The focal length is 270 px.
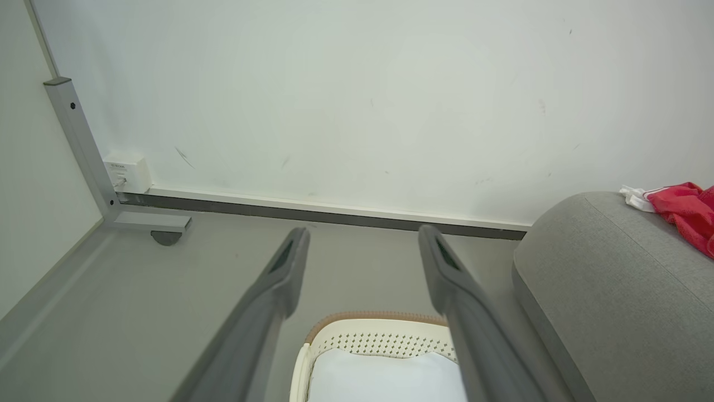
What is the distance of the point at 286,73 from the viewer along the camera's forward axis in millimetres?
612

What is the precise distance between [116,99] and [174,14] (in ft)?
0.849

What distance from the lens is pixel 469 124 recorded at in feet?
2.301

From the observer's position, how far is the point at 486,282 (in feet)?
2.513

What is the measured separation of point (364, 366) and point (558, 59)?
0.792m

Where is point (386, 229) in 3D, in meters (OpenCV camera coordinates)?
(0.094, 0.057, 0.890)

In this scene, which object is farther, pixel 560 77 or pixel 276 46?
pixel 560 77

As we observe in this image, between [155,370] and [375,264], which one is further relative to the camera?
[375,264]

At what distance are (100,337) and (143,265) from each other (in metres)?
0.183

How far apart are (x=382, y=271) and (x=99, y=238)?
714 mm

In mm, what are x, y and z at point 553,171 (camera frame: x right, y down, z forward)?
(581, -123, 795)

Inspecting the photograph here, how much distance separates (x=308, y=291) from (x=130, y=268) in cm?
42.6

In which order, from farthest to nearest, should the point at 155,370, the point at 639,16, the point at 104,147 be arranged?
the point at 104,147 > the point at 639,16 > the point at 155,370

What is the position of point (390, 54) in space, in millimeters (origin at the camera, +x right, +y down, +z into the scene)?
(73, -351, 599)

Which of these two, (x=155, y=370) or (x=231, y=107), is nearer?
(x=155, y=370)

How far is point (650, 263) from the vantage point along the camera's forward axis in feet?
1.352

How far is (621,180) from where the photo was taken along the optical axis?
0.823 metres

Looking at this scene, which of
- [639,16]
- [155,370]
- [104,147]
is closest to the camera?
[155,370]

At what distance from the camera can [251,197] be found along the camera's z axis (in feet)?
2.623

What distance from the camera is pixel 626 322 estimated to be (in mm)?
412

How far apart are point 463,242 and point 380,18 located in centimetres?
68.0

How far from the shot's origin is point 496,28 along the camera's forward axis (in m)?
0.574

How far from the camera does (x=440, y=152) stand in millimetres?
745
